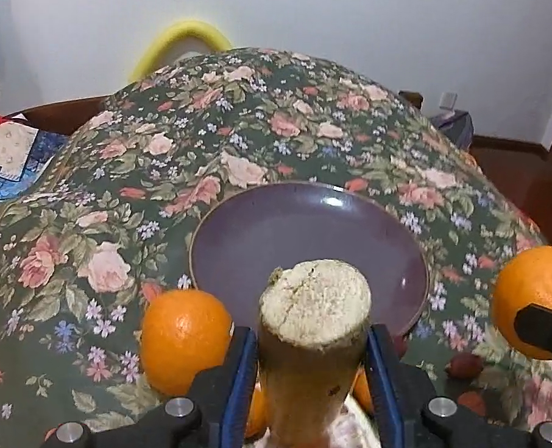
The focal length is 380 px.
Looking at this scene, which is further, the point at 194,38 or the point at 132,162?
the point at 194,38

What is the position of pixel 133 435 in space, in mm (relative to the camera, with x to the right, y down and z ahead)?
(-32, 45, 67)

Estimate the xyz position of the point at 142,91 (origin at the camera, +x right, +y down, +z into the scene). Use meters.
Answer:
(-0.253, -0.249, 0.642)

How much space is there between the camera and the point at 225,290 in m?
0.277

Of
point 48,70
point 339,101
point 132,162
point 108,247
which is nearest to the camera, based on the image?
point 108,247

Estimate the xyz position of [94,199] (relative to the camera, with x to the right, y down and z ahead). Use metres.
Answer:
(-0.189, -0.027, 0.357)

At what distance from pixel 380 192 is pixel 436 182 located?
4.31 inches

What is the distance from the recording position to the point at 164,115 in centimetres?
57.7

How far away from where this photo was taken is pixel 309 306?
0.111 meters

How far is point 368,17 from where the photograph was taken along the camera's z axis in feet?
4.573

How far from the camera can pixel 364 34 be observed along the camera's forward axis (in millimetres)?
1446

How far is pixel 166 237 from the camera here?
1.033ft

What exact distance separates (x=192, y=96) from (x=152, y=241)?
0.369 metres

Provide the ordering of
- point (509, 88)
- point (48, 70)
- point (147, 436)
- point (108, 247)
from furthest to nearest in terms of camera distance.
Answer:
point (509, 88)
point (48, 70)
point (108, 247)
point (147, 436)

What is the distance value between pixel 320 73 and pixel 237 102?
0.212 m

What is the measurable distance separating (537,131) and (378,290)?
235.8 cm

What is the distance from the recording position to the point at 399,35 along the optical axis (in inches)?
57.42

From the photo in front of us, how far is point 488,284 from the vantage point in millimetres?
309

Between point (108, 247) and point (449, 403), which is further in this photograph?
point (108, 247)

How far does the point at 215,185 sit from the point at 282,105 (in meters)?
0.256

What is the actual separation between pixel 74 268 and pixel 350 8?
1.513m

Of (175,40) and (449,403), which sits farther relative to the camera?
(175,40)

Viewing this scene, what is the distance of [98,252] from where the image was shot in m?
0.285
